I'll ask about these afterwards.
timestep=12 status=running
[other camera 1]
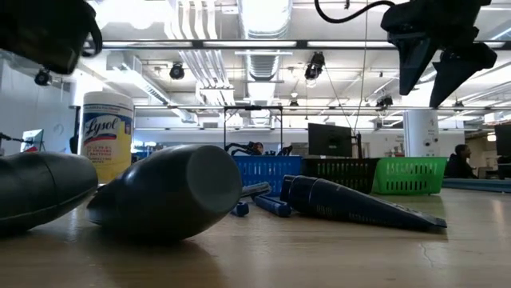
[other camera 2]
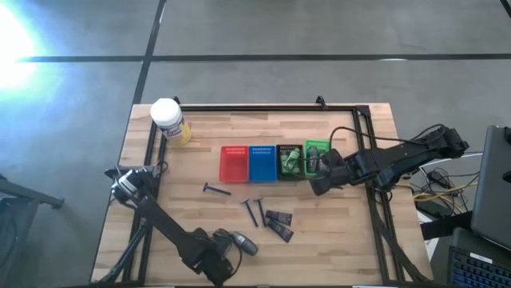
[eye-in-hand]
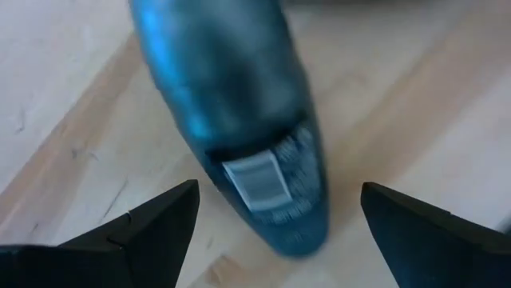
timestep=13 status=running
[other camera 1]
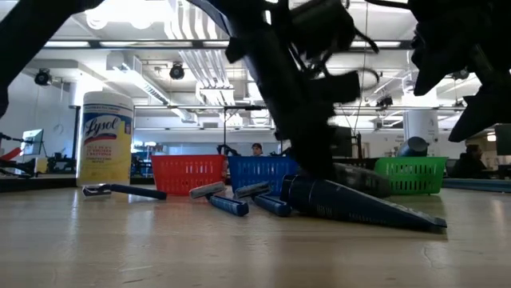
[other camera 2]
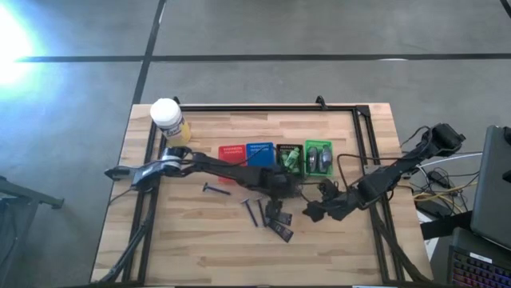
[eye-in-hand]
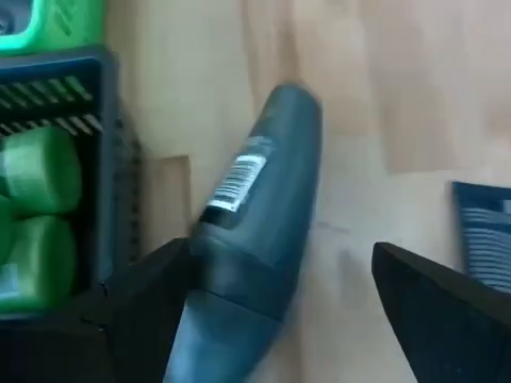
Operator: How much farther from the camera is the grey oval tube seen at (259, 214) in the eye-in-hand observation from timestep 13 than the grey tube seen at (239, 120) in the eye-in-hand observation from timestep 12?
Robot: 4.2 cm
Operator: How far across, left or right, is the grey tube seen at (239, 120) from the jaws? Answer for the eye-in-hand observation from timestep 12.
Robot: 1.5 cm left
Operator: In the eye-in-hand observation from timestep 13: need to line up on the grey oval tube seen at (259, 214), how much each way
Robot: 0.7 cm left, 1.2 cm up
